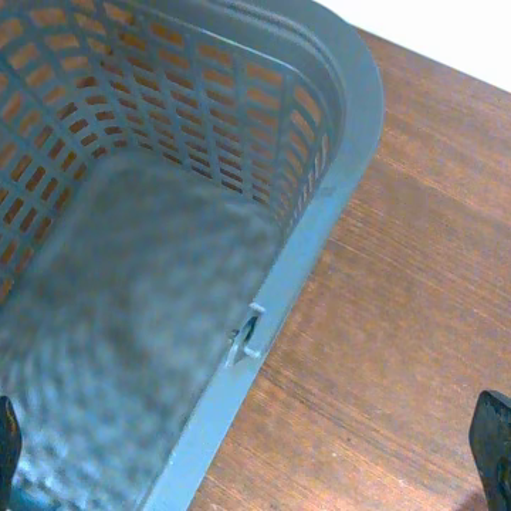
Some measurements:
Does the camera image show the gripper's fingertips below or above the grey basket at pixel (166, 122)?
below
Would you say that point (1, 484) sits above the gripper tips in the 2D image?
no
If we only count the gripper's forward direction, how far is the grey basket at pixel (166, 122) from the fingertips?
approx. 359 mm
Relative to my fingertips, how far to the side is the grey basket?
left 75 mm
